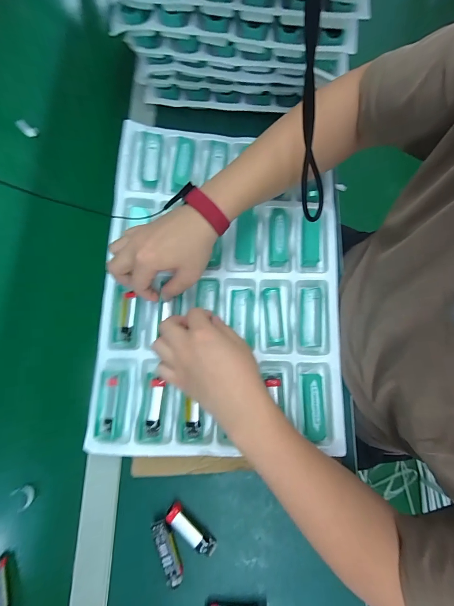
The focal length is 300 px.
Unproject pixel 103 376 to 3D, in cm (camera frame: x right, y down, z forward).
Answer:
(-15.5, 9.3, 40.0)

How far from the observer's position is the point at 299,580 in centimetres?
37.8

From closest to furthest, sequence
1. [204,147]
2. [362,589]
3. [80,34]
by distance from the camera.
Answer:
[362,589] → [204,147] → [80,34]

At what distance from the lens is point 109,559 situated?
36.4 cm

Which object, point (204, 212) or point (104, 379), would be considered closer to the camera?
point (204, 212)

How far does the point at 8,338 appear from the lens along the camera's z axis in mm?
557

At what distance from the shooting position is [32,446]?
20.36 inches

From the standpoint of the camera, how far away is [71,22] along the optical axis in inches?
42.39

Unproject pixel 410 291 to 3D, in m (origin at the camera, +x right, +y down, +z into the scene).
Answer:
(0.186, -0.012, 0.287)

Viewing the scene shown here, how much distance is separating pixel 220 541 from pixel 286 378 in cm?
20.8

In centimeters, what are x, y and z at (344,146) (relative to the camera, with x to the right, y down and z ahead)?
(15.6, -20.7, 38.0)

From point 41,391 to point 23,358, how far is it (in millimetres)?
66

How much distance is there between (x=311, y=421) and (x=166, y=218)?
0.300m

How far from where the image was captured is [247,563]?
1.181 ft

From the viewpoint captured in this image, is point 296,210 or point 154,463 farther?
point 296,210

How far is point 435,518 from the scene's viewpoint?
0.277m

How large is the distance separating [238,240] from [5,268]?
401mm

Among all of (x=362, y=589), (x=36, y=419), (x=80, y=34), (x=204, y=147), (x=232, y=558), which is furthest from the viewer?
(x=80, y=34)

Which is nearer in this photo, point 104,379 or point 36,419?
point 104,379

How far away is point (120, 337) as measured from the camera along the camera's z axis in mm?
410

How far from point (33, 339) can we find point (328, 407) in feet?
1.676

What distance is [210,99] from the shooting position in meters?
0.492

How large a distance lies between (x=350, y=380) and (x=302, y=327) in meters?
0.098
